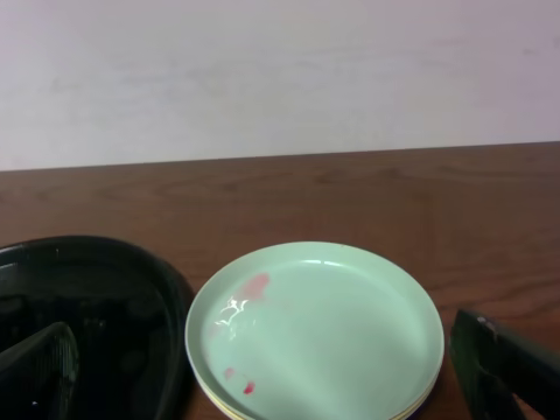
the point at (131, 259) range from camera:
15.0 inches
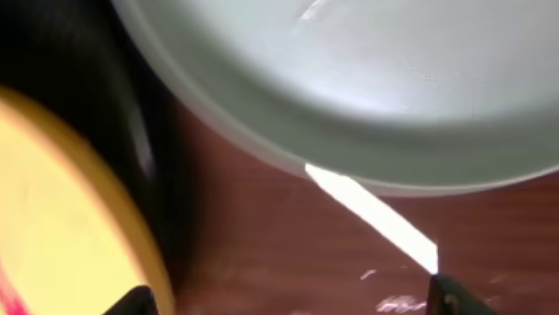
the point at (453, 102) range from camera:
6.4 inches
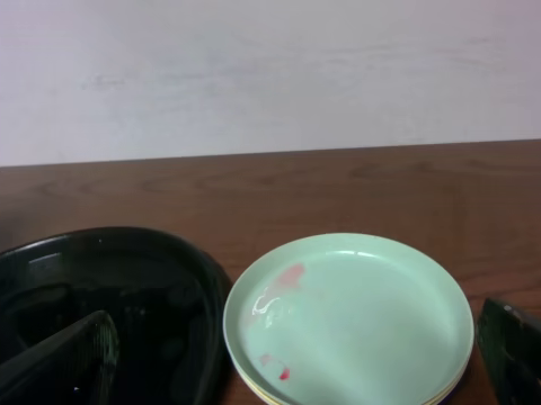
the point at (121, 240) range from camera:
17.0 inches
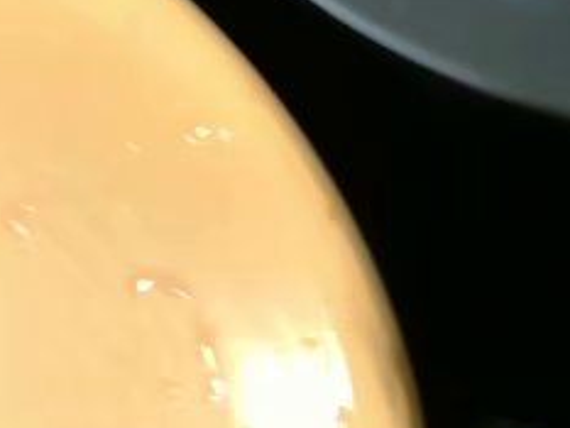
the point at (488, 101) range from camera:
4.2 inches
